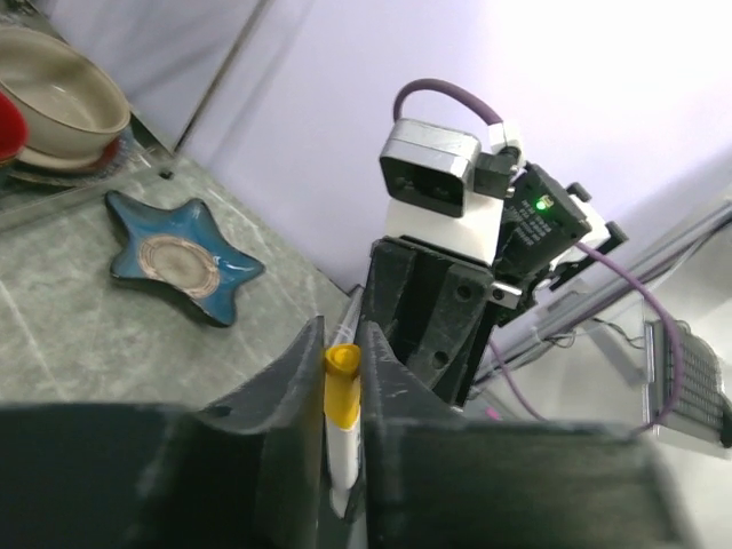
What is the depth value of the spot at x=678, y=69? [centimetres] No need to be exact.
62 cm.
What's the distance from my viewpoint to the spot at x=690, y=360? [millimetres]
705 mm from the camera.
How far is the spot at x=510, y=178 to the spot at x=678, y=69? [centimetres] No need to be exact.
About 61 cm apart.
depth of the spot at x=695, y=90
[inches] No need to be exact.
About 25 in.
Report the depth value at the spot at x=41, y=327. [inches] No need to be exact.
Maybe 16 in.
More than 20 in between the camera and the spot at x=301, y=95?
Yes.
